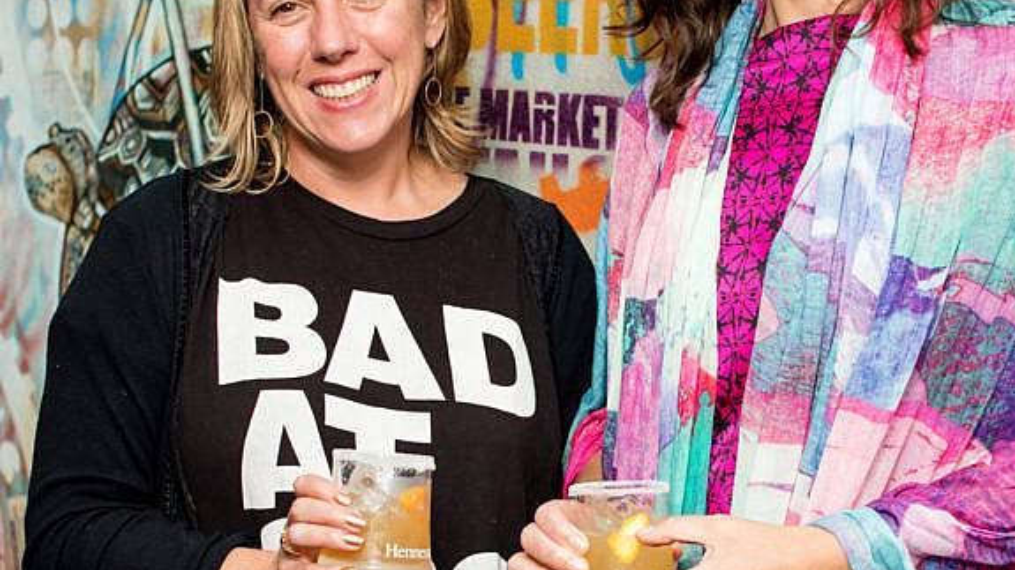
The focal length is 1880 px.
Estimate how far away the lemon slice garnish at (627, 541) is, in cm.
166.7
